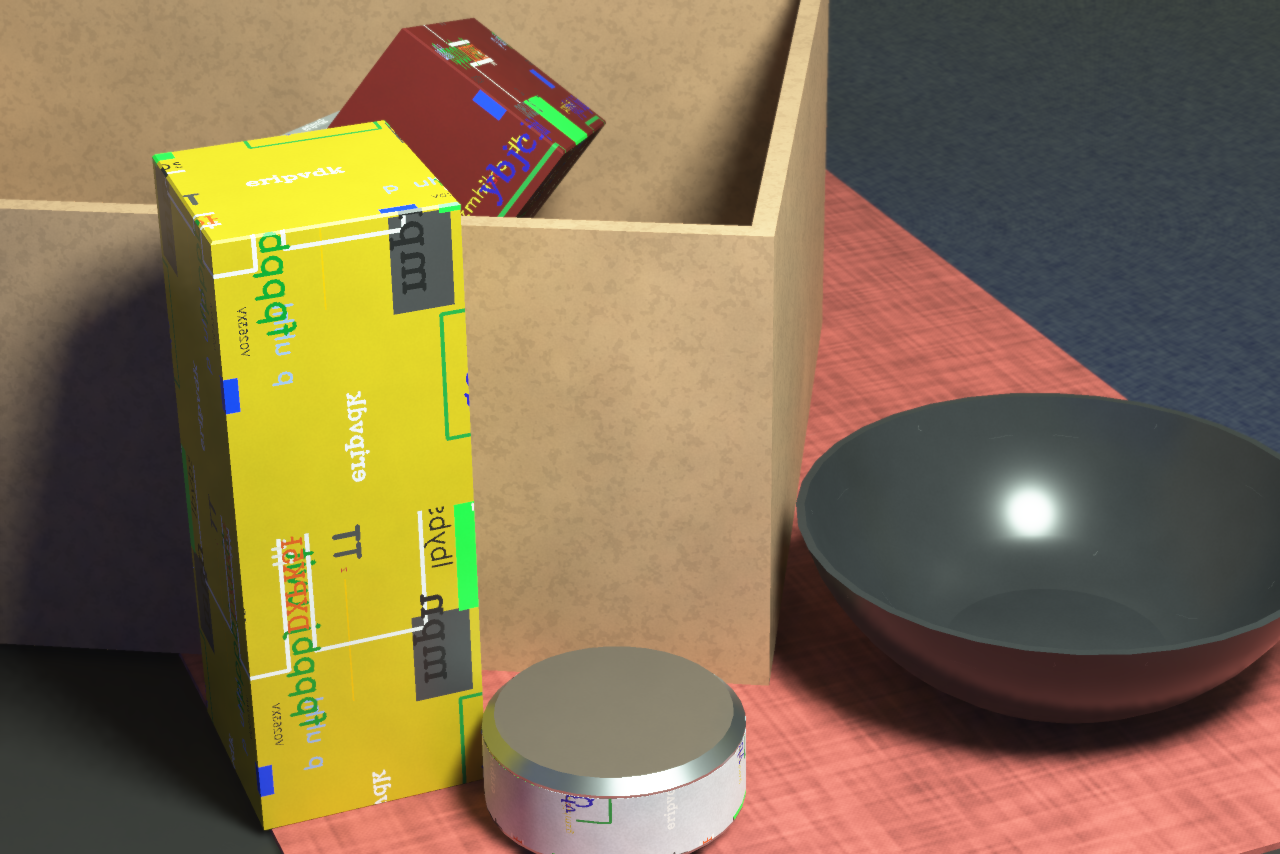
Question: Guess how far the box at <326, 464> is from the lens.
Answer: 83 cm

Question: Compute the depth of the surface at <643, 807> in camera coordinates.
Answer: 85 cm

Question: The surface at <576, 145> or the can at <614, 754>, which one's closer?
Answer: The can at <614, 754>

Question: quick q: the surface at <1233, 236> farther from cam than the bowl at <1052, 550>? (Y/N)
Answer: Y

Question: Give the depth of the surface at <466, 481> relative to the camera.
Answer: 85 cm

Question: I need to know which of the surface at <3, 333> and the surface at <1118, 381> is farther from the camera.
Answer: The surface at <1118, 381>

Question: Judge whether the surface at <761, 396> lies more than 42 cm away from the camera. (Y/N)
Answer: Y

